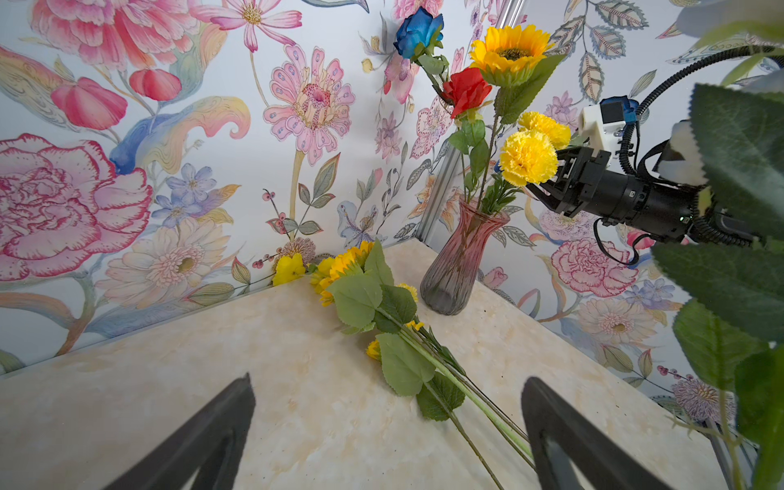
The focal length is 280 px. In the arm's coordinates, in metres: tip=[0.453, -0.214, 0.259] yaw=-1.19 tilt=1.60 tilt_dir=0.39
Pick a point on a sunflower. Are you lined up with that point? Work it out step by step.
Sunflower: at (510, 49)
Spot straight below the gripper: below the picture
Error right in the picture ≈ 0.096 m
Error up in the picture ≈ 0.316 m
Picture right, in the arm's axes = (cos(yaw), sin(yaw)) = (cos(-1.19), sin(-1.19)) = (0.372, -0.928)
Picture up, in the arm's axes = (-sin(yaw), cos(yaw)) = (0.928, 0.372)
Move = error right × picture right + error up × picture up = 0.096 × (0.372, -0.928) + 0.316 × (0.928, 0.372) = (0.329, 0.028) m
Goal = tip + move = (0.453, -0.214) + (0.329, 0.028) = (0.782, -0.186) m
Length of the move = √(0.329² + 0.028²) = 0.330 m
Lined up (within 0.02 m)? 0.330 ≥ 0.02, so no
